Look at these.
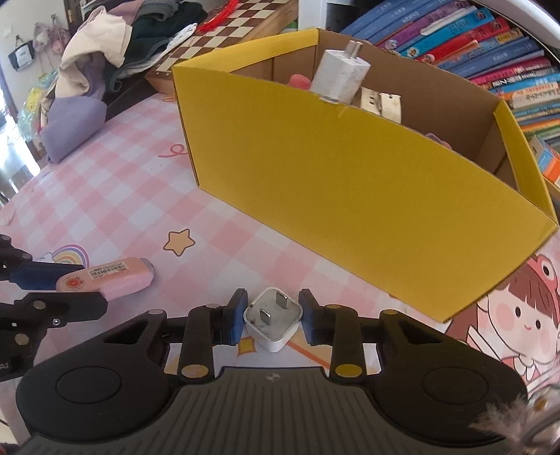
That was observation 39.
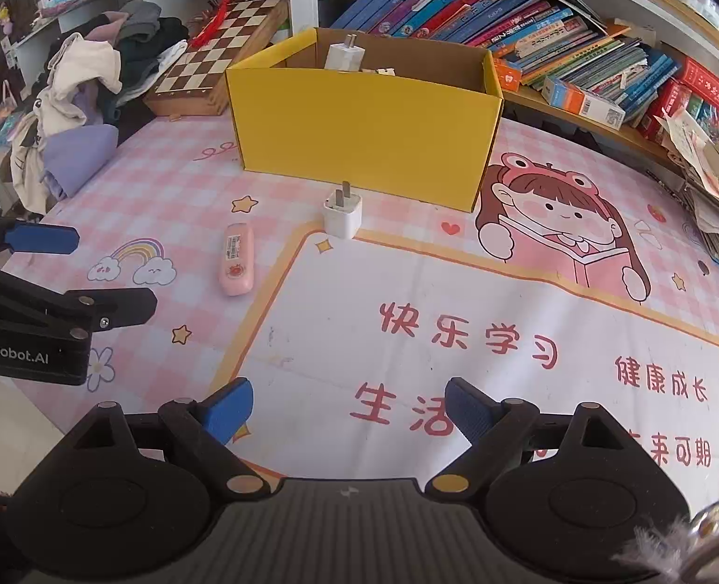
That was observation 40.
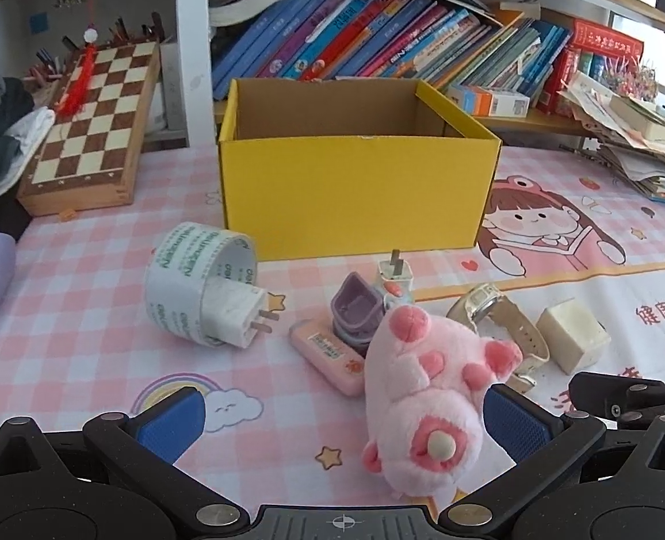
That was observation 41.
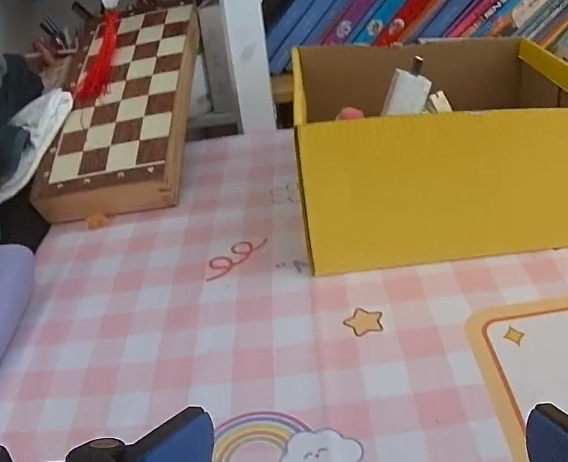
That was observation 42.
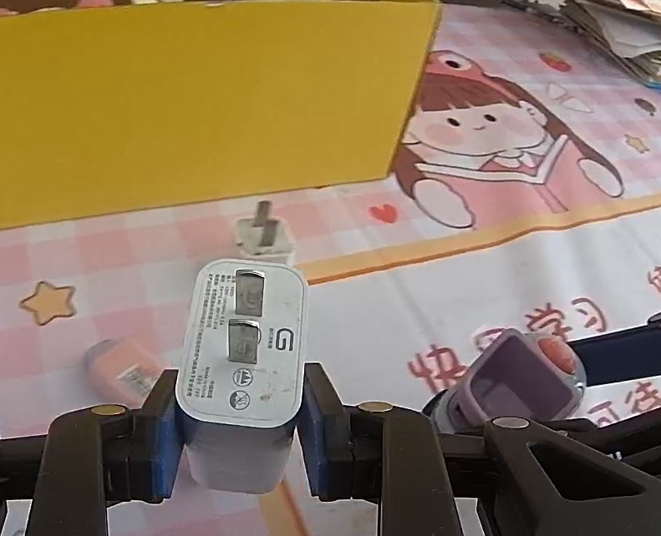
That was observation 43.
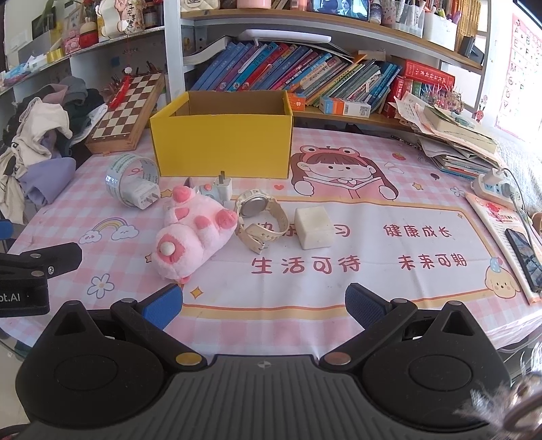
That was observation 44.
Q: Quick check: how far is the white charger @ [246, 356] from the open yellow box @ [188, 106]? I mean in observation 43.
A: 18.5 centimetres
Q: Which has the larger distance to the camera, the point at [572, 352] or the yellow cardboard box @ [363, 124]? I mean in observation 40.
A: the yellow cardboard box @ [363, 124]
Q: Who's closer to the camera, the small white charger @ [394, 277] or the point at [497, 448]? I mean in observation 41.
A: the point at [497, 448]
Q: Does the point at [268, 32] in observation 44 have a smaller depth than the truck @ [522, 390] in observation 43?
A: no
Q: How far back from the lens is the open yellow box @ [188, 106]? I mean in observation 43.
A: 28.2 centimetres
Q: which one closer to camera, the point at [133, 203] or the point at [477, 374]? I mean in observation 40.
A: the point at [477, 374]
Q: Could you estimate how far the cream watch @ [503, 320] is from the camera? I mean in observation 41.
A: 32.8 centimetres
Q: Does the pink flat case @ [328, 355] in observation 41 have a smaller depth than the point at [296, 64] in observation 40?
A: yes
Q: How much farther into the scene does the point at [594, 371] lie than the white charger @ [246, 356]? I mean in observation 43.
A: 9.0 centimetres
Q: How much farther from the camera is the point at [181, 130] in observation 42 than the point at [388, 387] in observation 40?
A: 33.3 centimetres
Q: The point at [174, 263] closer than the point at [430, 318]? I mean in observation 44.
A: no
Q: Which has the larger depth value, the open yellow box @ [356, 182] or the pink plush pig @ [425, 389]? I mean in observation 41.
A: the open yellow box
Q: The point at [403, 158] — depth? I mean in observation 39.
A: 9.8 centimetres
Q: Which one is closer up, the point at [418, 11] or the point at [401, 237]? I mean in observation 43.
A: the point at [418, 11]
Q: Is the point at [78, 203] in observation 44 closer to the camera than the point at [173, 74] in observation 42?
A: yes
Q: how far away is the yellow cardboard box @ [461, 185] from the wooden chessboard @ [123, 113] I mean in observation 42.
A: 34.7 centimetres
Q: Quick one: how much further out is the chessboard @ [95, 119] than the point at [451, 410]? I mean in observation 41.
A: 25.6 centimetres
